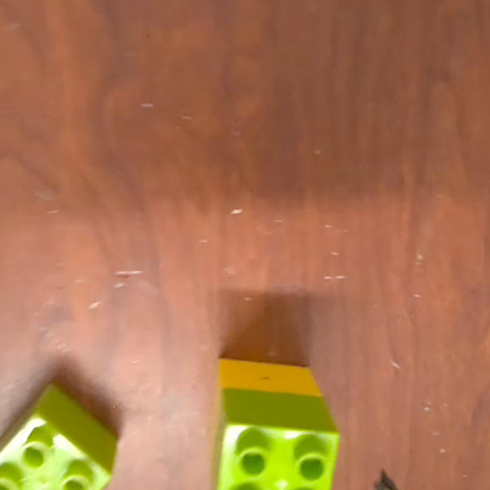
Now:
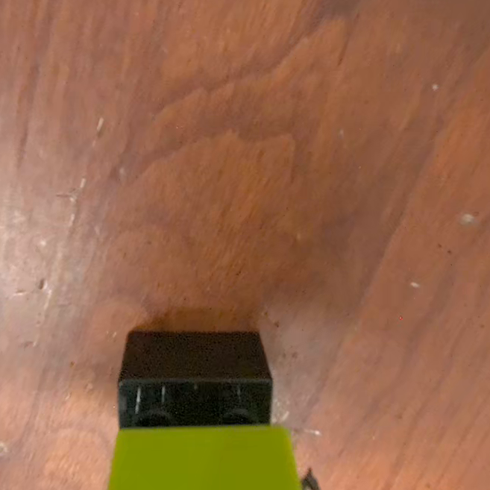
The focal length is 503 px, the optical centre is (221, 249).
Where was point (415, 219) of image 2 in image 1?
out of view
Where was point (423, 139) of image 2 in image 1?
out of view
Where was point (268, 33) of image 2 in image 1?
out of view
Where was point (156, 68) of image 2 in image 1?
out of view
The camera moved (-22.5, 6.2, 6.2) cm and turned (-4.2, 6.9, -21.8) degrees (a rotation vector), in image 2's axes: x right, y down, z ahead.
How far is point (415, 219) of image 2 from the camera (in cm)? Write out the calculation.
Same point in image 1: out of view, so can't triangulate
Depth ≈ 11.2 cm
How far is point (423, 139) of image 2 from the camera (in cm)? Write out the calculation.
Same point in image 1: out of view, so can't triangulate
Depth ≈ 10.6 cm
